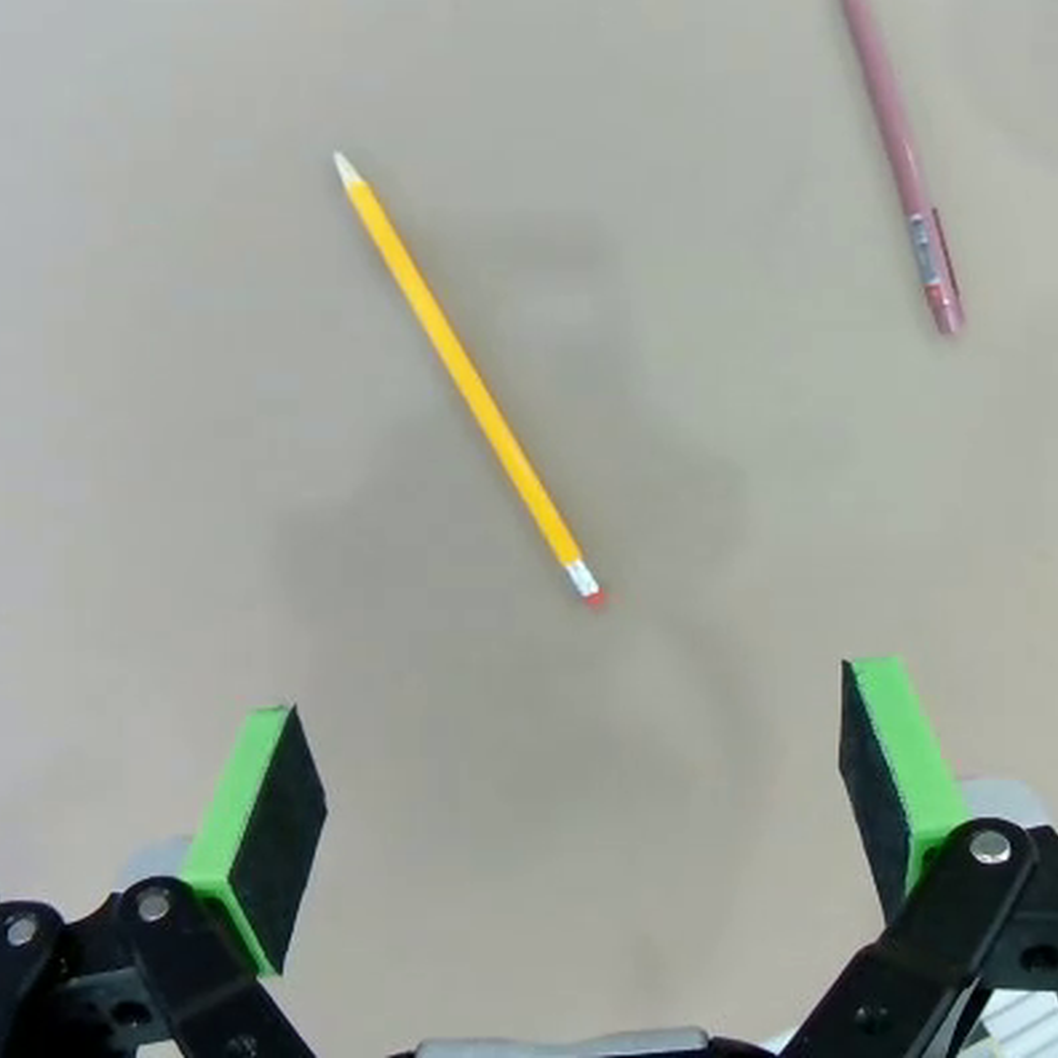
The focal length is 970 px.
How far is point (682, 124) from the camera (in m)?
0.333
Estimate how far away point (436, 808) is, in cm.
35.3
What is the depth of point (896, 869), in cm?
10.5
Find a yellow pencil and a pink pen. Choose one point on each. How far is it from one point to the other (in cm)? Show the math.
Yellow pencil: pixel (375, 217), depth ≈ 32.7 cm
Pink pen: pixel (933, 257), depth ≈ 33.5 cm
Difference in the image plane ≈ 20.1 cm
Depth difference = 33.5 - 32.7 = 0.8 cm
Distance = √(difference in the image plane² + depth difference²) = √(20.1² + 0.8²) = 20.1 cm
